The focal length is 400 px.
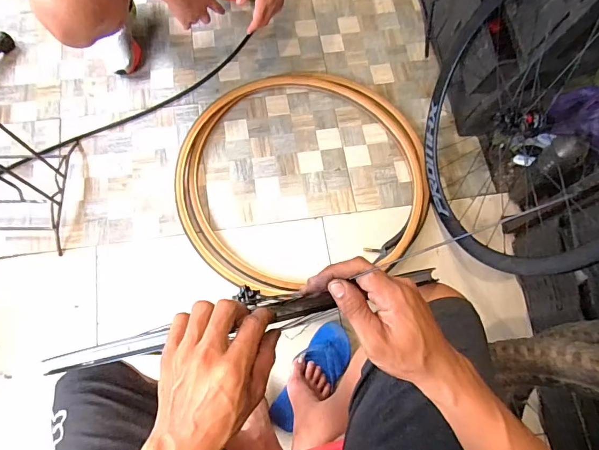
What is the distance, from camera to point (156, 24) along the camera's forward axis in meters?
1.27

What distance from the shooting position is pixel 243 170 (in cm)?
112.8

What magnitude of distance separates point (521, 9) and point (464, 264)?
23.58 inches

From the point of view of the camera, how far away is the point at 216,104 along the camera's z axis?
3.856ft

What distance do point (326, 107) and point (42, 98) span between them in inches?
32.25

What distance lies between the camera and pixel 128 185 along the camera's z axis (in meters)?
1.09

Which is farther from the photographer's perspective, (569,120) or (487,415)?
(569,120)

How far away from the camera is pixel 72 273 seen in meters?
1.00

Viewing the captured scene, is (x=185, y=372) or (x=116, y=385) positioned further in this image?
(x=116, y=385)

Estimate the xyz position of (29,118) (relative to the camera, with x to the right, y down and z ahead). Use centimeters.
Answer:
(-77.0, -30.2, 112.7)

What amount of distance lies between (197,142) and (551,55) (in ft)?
2.79

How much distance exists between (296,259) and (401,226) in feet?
0.97

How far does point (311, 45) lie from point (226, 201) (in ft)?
1.88

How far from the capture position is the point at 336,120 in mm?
1195

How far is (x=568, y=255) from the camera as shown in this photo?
760 mm

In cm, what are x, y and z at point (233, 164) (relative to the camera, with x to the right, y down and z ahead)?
(-18.5, -16.9, 113.0)

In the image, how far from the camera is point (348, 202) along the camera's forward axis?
111.8 cm

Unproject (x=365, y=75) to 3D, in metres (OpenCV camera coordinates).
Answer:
(0.199, -0.453, 1.246)

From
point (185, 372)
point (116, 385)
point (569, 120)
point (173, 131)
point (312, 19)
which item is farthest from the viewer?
point (312, 19)

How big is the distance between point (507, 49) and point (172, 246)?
939 mm

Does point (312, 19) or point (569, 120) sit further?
point (312, 19)

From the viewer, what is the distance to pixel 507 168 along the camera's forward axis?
1.19 meters

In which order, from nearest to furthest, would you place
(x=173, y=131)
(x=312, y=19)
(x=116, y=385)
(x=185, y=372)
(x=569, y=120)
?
1. (x=185, y=372)
2. (x=116, y=385)
3. (x=569, y=120)
4. (x=173, y=131)
5. (x=312, y=19)
